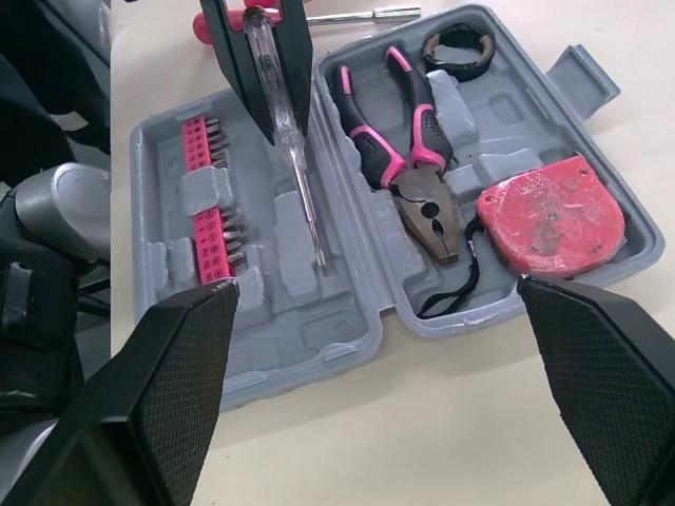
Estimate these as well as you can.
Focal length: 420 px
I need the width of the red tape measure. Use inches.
2.3 inches
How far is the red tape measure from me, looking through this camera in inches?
7.4 inches
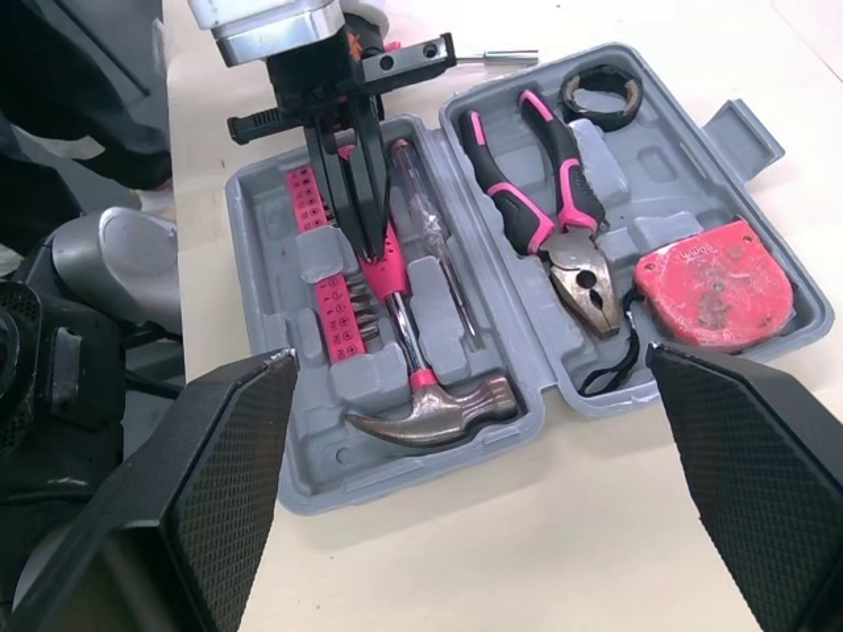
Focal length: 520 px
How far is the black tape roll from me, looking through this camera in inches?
11.6 inches
